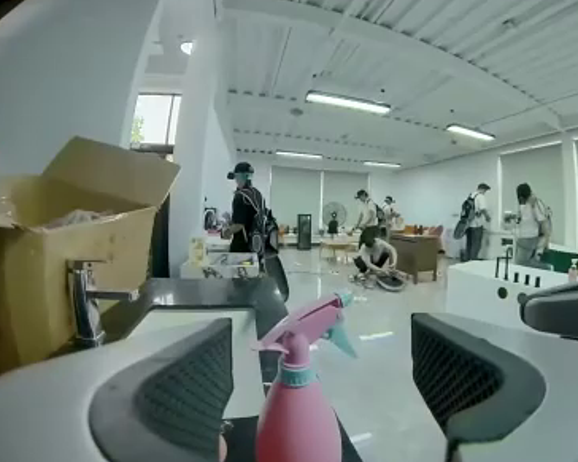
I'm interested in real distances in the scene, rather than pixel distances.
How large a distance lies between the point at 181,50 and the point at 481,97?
3.903m

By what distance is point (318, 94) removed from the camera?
96.62 inches

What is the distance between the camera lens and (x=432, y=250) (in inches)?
130.76

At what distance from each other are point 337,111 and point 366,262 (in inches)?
93.48

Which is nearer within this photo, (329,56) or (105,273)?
(105,273)

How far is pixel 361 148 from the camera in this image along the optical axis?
13.679 feet

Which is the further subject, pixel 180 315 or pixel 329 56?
pixel 329 56

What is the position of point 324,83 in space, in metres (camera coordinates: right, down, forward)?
(0.422, -1.902, 2.715)

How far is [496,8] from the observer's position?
99.7cm

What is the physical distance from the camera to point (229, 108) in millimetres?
3280

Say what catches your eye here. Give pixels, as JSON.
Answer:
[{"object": "cardboard box", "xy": [19, 275]}, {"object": "spray bottle", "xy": [299, 435]}]

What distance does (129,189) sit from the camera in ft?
2.709

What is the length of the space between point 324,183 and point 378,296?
2.314 meters

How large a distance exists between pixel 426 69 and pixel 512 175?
10.012ft

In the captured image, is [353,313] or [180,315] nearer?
[180,315]

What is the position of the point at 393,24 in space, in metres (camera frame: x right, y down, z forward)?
(0.872, -1.822, 1.533)

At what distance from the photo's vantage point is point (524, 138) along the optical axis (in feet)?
9.579

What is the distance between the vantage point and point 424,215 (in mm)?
4278
